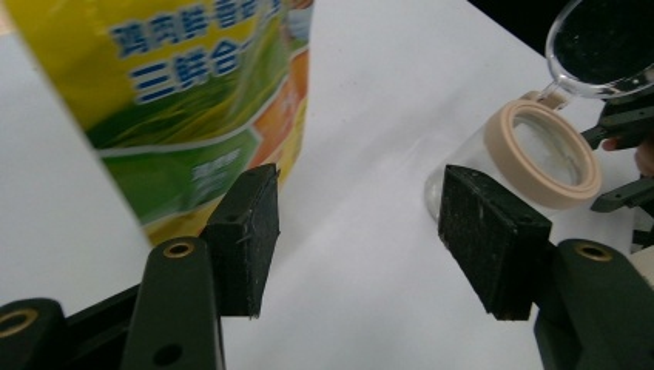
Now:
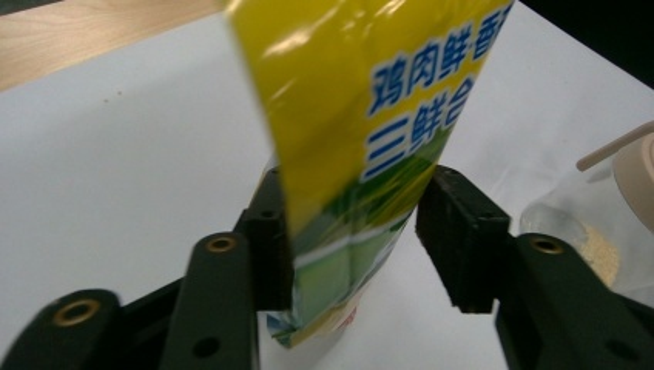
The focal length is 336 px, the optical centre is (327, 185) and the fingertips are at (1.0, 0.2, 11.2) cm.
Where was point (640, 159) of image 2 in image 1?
[500, 124]
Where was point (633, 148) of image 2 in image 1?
[498, 116]
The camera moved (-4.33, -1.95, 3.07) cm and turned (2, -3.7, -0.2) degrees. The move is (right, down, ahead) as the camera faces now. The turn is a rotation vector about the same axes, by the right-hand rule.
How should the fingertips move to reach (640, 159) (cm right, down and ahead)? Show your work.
Same point in image 1: (500, 124)
Lens distortion: small
Corrected for the turn = (500, 124) rotated by (-2, 3.7, 0.2) degrees = (528, 135)
Disparity in x = 528 - 640 = -112 px
Pixels from centre = 528 - 327 = 201 px
Depth = (focal length × move right - pixels from centre × move ahead) / disparity = (336 × (-4.33) - 201 × 3.07) / (-112) = (-1454.88 - 617.07) / (-112) = -2071.95 / (-112) = 18.5 cm
Right of the camera ≈ 17.5 cm
Down from the camera ≈ -1.4 cm
From the fingertips = (right, down, depth) - fingertips = (17.5, -1.4, 18.5) - (1.0, 0.2, 11.2) = (16.5, -1.6, 7.3) cm
Is that point where the fingertips would close? no
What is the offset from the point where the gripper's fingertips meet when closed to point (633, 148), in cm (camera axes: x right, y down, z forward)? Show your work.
Same point in image 1: (498, 116)
Lens distortion: small
Corrected for the turn = (498, 116) rotated by (-2, 3.7, 0.2) degrees = (525, 127)
Disparity in x = 525 - 633 = -108 px
Pixels from centre = 525 - 327 = 198 px
Depth = (focal length × move right - pixels from centre × move ahead) / disparity = (336 × (-4.33) - 198 × 3.07) / (-108) = (-1454.88 - 607.86) / (-108) = -2062.74 / (-108) = 19.1 cm
Right of the camera ≈ 17.6 cm
Down from the camera ≈ -2.1 cm
From the fingertips = (right, down, depth) - fingertips = (17.6, -2.1, 19.1) - (1.0, 0.2, 11.2) = (16.6, -2.3, 7.9) cm
Is that point where the fingertips would close? no
